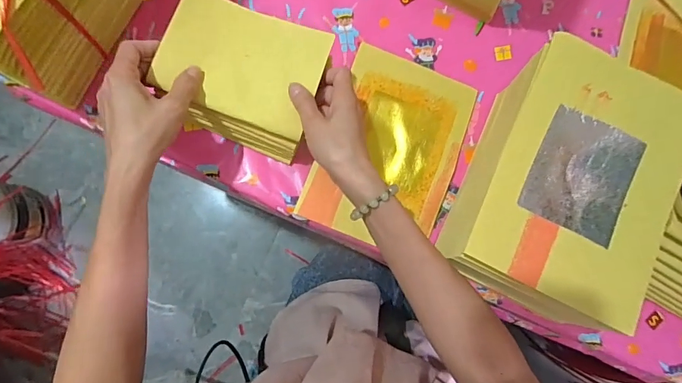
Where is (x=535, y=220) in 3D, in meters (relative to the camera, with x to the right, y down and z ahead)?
(0.172, 0.026, 0.344)

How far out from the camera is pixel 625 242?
350 mm

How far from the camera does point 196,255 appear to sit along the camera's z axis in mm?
1158

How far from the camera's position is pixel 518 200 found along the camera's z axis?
13.83 inches

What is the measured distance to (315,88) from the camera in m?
0.40

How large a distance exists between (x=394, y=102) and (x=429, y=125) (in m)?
0.05

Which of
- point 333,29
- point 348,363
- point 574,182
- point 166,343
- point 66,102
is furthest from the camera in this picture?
point 166,343

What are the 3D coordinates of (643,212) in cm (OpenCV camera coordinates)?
(27.3, 1.9, 35.2)

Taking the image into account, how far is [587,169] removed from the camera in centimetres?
35.8

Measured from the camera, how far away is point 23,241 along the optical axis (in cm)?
103.1

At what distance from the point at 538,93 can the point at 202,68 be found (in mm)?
326

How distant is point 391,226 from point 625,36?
447mm

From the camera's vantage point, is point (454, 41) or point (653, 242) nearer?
point (653, 242)

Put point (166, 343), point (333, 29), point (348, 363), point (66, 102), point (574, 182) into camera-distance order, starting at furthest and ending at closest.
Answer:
point (166, 343) → point (333, 29) → point (66, 102) → point (574, 182) → point (348, 363)

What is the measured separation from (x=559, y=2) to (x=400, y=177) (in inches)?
13.08

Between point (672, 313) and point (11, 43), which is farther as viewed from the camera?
point (672, 313)

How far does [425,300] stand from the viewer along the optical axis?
0.36 metres

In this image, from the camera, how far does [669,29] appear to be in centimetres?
52.0

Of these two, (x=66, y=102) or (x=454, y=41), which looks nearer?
(x=66, y=102)

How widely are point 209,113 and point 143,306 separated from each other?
0.658ft

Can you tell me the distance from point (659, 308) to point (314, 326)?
1.374 feet

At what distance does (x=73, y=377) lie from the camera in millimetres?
309

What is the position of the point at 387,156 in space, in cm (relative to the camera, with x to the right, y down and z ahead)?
(5.6, -4.1, 46.3)
